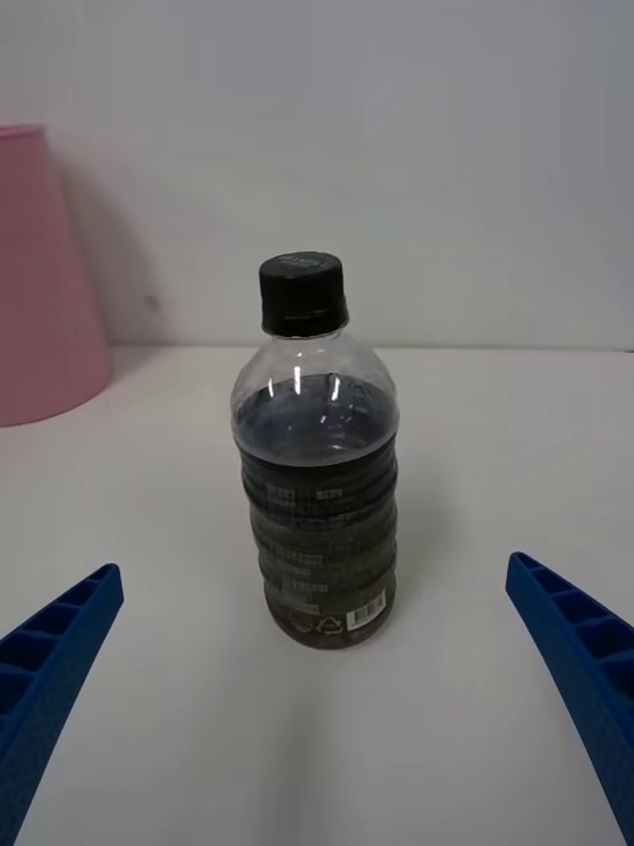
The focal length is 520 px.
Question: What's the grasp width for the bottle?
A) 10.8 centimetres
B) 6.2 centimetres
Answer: B

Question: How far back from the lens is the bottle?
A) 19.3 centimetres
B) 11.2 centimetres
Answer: A

